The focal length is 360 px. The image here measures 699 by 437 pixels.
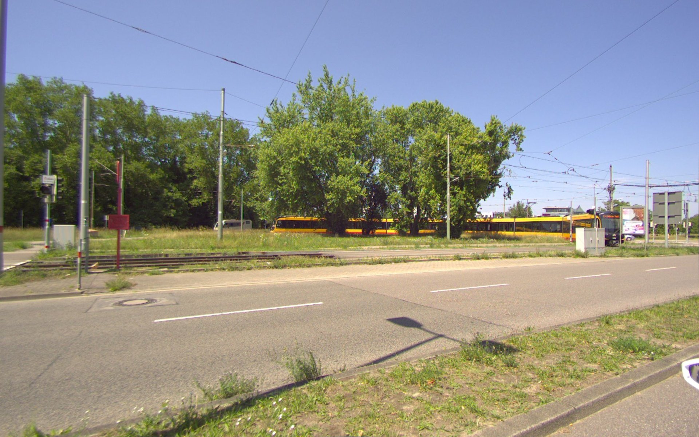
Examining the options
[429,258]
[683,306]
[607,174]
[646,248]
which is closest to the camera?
[683,306]

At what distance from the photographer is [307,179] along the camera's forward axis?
4157 centimetres

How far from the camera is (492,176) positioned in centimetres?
4154

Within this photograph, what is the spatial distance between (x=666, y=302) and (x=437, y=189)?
32.9 m

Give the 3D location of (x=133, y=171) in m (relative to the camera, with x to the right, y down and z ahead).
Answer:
(-37.26, -8.15, 61.13)

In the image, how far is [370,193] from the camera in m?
58.8

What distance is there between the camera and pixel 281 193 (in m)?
45.6

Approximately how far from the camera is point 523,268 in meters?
13.6

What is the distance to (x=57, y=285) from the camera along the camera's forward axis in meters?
8.19

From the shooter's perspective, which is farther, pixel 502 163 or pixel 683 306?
pixel 502 163

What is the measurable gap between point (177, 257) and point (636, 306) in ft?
51.0

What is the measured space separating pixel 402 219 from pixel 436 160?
394 inches

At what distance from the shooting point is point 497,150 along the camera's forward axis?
42555 mm

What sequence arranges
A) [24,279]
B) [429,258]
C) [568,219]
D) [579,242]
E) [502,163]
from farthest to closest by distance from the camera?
[502,163] > [568,219] > [579,242] > [429,258] > [24,279]

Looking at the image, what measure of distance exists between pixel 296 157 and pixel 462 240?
19.3 m

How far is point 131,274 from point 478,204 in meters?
39.2

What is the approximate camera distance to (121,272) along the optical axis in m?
9.57

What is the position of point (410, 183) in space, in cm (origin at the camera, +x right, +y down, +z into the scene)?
(770, -477, 4702)

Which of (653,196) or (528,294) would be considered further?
(653,196)

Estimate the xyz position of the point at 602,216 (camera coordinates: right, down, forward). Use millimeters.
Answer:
(27167, -448, 38901)

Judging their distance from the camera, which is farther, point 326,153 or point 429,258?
point 326,153

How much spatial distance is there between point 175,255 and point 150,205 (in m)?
55.7

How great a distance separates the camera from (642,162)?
4562 cm
